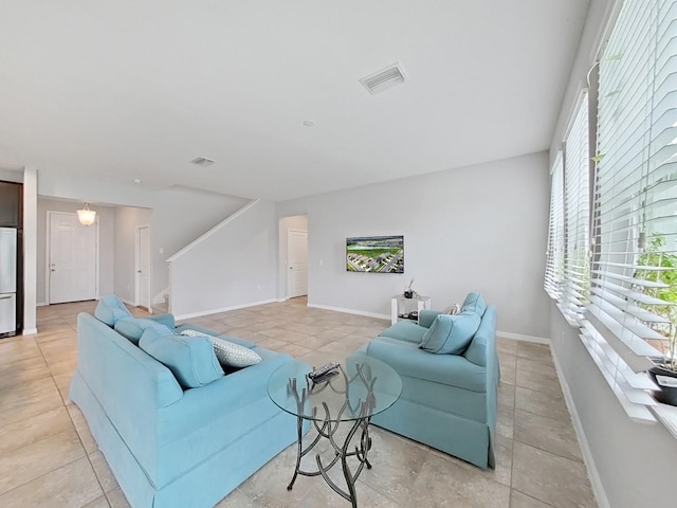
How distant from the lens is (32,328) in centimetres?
451

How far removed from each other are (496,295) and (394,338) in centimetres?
242

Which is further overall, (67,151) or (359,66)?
(67,151)

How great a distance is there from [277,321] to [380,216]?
290cm

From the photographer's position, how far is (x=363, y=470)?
5.55 feet

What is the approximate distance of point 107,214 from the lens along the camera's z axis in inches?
299

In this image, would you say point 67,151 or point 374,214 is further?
point 374,214

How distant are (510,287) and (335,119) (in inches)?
138

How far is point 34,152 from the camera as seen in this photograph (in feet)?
12.2

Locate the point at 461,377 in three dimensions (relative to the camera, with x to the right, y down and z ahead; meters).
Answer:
(0.79, 0.79, 1.75)

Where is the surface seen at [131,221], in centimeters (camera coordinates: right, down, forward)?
(-522, -81, 689)

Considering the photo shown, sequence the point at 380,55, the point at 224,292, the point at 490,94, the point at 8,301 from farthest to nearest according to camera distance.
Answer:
the point at 224,292, the point at 8,301, the point at 490,94, the point at 380,55

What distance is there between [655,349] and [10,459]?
11.8 feet

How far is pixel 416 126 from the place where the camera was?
302 centimetres

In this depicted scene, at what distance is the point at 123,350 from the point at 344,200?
4973mm

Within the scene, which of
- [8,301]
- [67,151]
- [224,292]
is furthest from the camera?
[224,292]

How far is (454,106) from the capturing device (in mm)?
2619

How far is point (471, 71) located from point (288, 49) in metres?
1.40

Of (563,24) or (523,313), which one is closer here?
(563,24)

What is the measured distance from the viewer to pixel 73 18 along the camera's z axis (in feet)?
5.32

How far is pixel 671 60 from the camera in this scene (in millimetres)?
867

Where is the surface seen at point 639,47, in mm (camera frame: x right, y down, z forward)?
(1196, -822, 1086)

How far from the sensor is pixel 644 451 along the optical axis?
103 centimetres
